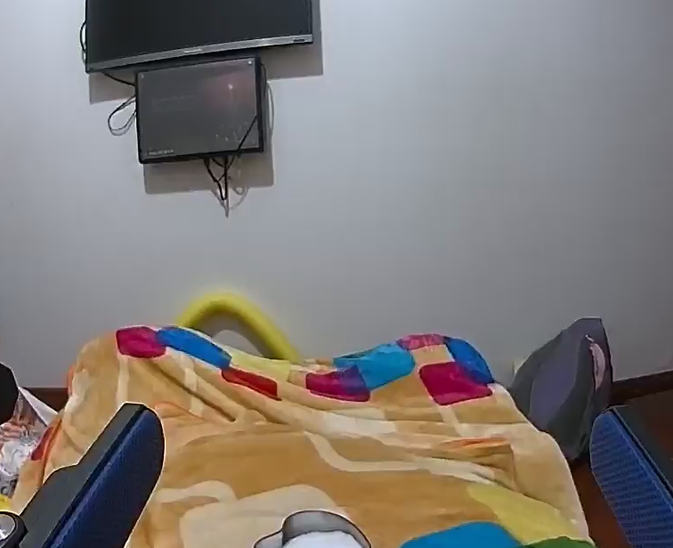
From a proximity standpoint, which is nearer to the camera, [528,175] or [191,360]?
[191,360]

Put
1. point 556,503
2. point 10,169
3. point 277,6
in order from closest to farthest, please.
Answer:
point 556,503, point 277,6, point 10,169

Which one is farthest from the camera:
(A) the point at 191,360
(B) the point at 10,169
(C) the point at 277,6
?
(B) the point at 10,169

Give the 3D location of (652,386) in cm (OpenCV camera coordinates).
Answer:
(118.1, 43.0, 179.4)

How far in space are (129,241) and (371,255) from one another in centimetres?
77.1

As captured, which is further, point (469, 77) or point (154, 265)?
point (154, 265)

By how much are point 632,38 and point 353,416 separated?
153.8 centimetres

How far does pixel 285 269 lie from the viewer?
169.3 cm

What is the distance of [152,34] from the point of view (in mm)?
1470

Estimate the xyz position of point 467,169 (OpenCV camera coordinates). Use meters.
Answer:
(0.398, -0.318, 1.626)

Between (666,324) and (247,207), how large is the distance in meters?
1.525

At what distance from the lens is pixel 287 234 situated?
167.1 cm

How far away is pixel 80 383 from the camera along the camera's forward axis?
913 mm

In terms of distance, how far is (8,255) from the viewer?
1.680 metres

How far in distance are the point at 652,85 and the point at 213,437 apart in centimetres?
173.3

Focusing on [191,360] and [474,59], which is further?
[474,59]

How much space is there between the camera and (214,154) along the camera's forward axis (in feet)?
5.102

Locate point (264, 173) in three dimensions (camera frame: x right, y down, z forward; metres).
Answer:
(-0.217, -0.302, 1.633)

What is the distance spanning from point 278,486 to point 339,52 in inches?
52.49

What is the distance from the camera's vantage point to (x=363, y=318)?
1723 millimetres

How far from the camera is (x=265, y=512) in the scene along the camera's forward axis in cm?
52.8

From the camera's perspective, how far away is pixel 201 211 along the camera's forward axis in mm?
1657

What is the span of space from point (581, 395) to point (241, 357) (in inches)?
39.10
